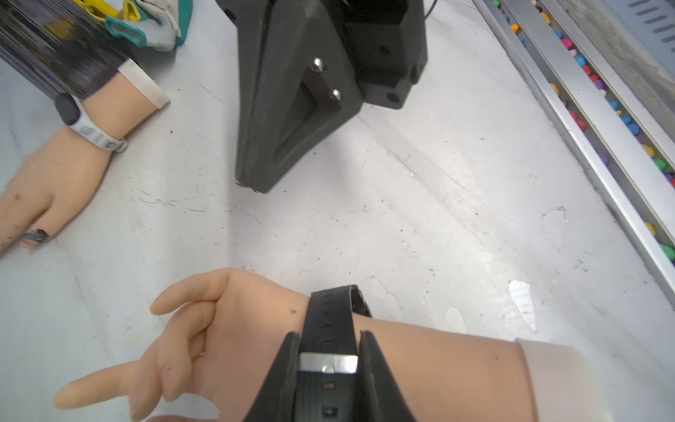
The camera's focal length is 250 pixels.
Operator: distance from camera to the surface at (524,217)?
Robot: ~18.9 cm
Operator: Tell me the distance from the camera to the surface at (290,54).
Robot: ~10.0 cm
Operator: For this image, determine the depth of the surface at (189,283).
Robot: ~12.8 cm
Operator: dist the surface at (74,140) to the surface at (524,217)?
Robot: ~41.7 cm
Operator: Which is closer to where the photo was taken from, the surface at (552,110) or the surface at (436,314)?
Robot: the surface at (436,314)
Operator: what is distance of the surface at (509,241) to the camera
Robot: ~18.5 cm
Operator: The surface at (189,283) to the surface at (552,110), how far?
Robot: ~29.7 cm
